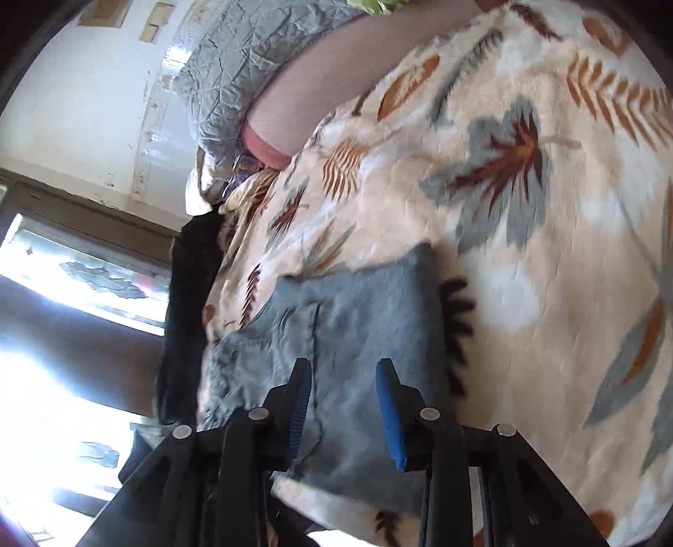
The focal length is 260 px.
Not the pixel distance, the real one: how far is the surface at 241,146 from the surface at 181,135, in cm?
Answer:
They're about 45.0 centimeters apart.
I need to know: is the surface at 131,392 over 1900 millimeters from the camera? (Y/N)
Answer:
N.
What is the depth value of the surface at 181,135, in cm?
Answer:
I'd say 76.0 centimeters.
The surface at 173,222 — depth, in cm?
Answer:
Its depth is about 120.4 centimeters.
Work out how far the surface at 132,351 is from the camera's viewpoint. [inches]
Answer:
I'd say 35.4 inches.
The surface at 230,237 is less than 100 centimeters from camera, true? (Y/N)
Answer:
Y.
